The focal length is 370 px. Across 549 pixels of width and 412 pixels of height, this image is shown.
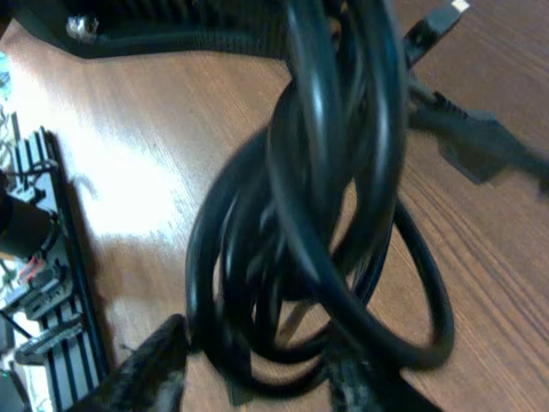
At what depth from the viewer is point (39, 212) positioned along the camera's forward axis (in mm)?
419

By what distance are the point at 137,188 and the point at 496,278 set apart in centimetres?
38.5

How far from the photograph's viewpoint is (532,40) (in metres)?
0.360

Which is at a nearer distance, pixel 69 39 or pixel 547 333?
pixel 69 39

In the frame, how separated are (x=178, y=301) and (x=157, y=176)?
0.160m

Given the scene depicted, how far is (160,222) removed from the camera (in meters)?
0.422

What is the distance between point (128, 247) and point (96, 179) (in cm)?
12.5

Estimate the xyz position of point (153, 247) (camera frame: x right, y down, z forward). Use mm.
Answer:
(-136, 47, 411)

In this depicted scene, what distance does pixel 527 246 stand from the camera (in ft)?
0.967

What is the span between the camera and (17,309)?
0.401 m

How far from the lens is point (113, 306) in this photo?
1.313 feet

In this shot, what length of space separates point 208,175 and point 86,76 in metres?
0.335

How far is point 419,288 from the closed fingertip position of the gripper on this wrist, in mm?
248

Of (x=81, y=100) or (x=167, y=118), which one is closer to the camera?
(x=167, y=118)

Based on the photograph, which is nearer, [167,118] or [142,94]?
[167,118]

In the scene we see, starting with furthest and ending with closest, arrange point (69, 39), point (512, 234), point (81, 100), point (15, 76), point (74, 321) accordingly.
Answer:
1. point (15, 76)
2. point (81, 100)
3. point (74, 321)
4. point (512, 234)
5. point (69, 39)

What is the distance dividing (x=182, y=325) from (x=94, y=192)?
44.9 centimetres

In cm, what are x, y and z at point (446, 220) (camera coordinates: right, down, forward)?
(14.5, 1.2, 32.1)

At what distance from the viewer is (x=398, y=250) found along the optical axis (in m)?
0.325

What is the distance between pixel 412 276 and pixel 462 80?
20.0cm

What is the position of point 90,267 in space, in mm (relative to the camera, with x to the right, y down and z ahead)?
(-219, 73, 431)

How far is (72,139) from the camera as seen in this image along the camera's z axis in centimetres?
53.8

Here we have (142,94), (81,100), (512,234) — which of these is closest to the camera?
(512,234)

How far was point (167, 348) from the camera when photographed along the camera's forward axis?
73 mm

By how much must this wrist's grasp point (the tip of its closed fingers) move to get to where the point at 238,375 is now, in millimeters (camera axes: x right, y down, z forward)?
(-5, 13, 9)

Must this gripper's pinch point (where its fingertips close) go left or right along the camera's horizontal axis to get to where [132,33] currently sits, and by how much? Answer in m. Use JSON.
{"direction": "left", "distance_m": 0.033}

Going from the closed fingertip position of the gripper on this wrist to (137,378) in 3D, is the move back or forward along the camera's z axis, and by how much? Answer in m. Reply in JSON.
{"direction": "back", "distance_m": 0.034}
